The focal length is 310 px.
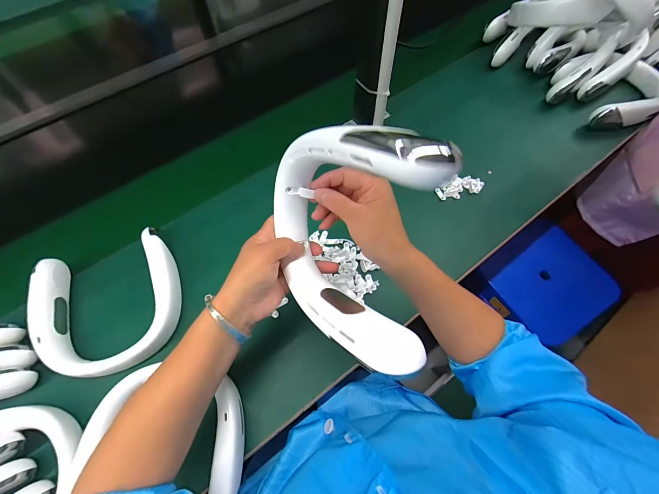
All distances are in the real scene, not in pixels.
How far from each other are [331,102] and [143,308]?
0.533 m

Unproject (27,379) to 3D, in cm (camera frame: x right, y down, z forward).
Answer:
(-41.7, 18.2, 42.7)

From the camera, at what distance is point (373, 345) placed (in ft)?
0.832

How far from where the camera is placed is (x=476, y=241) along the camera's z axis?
561 millimetres

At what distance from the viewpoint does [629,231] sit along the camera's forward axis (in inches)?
30.23

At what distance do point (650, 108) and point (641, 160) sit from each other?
0.107m

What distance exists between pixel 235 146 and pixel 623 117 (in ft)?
2.611

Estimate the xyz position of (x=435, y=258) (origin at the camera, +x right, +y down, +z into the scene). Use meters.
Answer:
(0.199, 0.021, 0.573)

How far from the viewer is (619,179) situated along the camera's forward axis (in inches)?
27.15

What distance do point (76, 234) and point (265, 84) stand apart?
725mm

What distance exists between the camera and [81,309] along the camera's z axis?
496 mm

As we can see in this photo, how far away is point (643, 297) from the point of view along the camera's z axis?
3.296 feet

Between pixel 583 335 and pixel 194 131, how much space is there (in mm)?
1571

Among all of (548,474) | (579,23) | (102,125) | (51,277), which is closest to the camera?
(548,474)

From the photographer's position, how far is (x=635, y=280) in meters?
1.011

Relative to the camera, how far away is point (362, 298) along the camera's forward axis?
488 millimetres

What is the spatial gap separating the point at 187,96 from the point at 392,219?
0.883 metres

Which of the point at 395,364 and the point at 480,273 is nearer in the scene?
the point at 395,364

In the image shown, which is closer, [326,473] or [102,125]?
[326,473]

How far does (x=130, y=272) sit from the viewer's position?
21.52 inches

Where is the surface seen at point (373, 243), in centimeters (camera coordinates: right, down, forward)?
(4.8, -0.3, 33.4)

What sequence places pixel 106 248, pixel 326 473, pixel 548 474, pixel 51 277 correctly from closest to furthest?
pixel 548 474 → pixel 326 473 → pixel 51 277 → pixel 106 248
